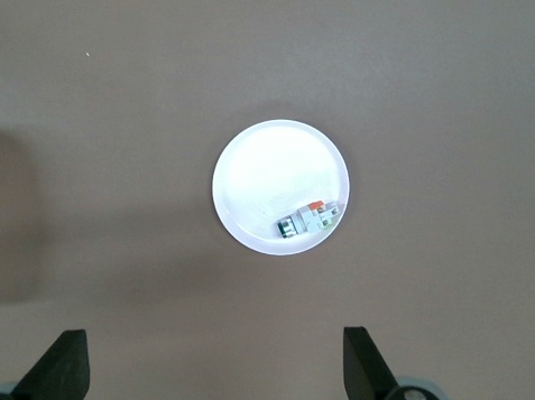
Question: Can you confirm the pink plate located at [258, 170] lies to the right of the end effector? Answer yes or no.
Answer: yes

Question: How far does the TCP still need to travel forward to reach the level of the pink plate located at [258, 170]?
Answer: 43.8 cm along the approach axis.

